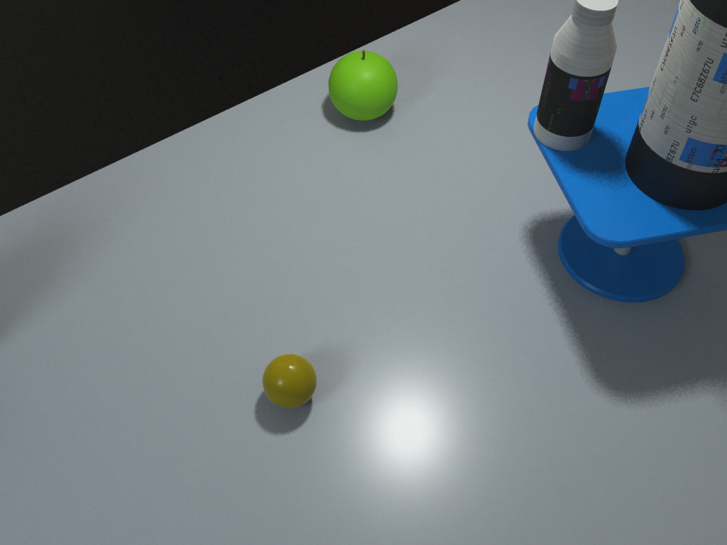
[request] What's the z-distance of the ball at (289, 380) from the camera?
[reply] 63.3 cm
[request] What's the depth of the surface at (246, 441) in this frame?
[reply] 64.5 cm
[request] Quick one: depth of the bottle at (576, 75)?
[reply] 61.5 cm
